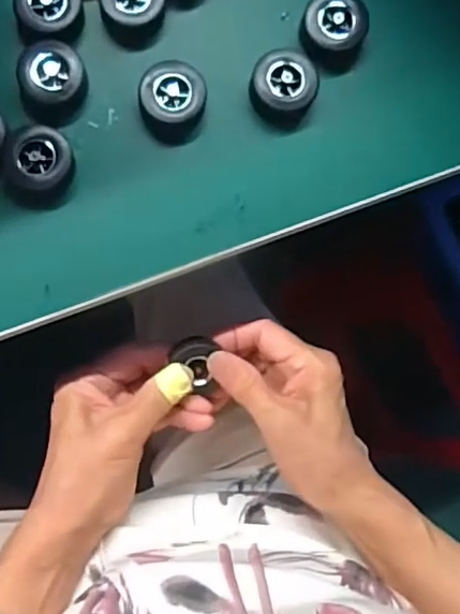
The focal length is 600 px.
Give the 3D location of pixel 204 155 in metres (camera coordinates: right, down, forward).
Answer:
(-0.017, -0.098, 0.382)

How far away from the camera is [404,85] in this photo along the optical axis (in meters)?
0.404

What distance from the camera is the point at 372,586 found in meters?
0.375

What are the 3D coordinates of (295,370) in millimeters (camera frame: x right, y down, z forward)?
(41, 40, 388)

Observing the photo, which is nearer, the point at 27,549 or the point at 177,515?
the point at 27,549

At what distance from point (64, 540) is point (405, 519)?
215 millimetres

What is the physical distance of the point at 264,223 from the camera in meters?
0.408

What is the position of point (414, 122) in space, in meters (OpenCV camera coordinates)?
(0.124, -0.126, 0.412)

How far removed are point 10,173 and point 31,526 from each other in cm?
20.9

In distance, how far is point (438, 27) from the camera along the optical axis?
382 mm

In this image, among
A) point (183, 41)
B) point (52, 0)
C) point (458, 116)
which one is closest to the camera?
point (52, 0)

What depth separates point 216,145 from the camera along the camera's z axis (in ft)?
1.256

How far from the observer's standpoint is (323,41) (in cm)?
34.2

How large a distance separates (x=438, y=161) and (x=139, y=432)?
0.885 feet

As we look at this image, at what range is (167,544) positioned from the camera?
389 mm

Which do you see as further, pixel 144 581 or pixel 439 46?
pixel 439 46

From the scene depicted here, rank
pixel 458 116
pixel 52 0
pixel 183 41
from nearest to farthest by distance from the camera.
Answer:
pixel 52 0
pixel 183 41
pixel 458 116

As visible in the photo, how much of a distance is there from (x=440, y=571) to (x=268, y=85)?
0.316m

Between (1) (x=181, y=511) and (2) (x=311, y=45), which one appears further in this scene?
(1) (x=181, y=511)

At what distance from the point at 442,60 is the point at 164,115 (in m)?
0.191

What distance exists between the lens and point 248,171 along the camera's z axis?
397mm

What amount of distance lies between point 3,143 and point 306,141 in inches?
7.85

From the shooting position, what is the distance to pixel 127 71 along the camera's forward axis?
349 millimetres
